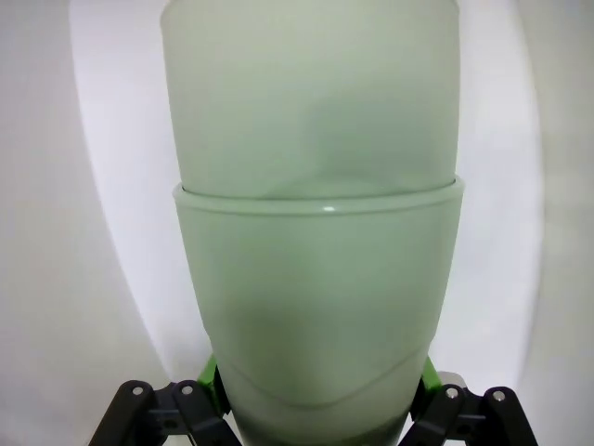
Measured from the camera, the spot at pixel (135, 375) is 216 millimeters away.
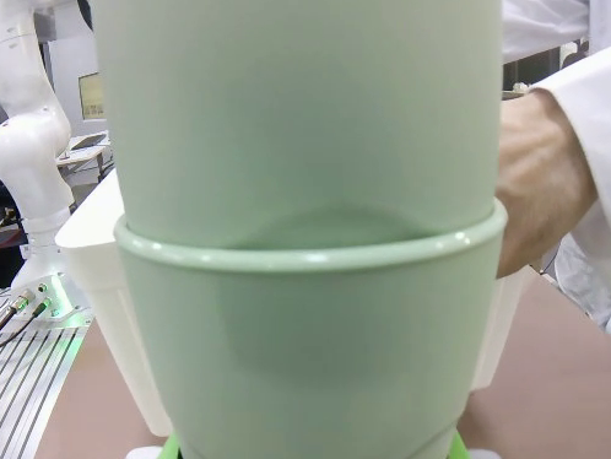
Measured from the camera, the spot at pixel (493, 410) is 338 millimeters away.
